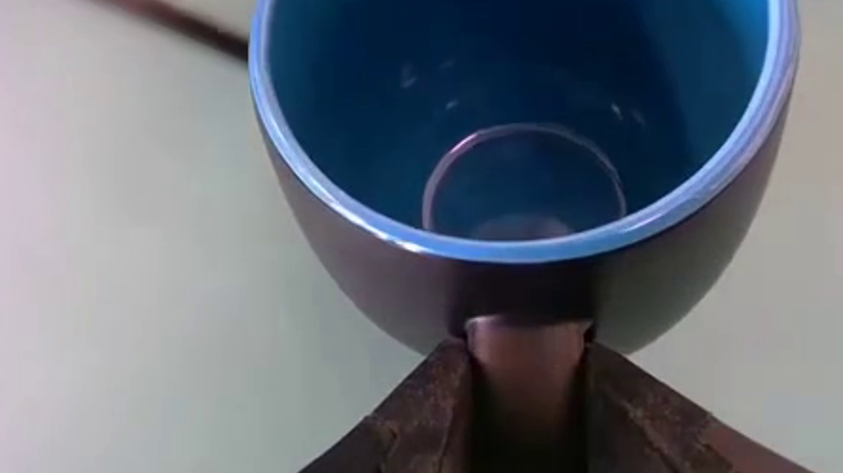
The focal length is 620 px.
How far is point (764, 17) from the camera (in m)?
0.10
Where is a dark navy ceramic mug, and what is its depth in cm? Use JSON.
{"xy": [525, 63], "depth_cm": 14.5}
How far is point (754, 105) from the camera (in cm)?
9.0
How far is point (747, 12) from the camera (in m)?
0.10
